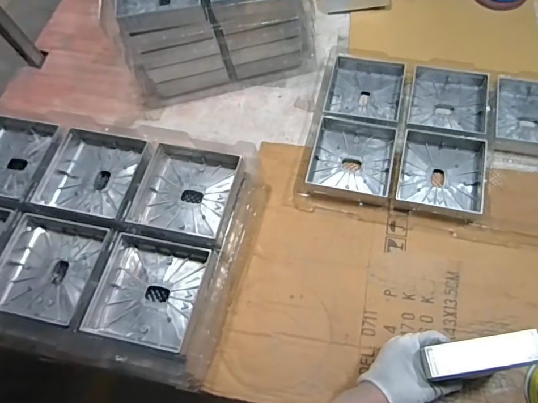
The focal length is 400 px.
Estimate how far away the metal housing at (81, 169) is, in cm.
60.8
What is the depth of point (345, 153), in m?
0.677
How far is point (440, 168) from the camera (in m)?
0.644
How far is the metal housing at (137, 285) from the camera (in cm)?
53.7
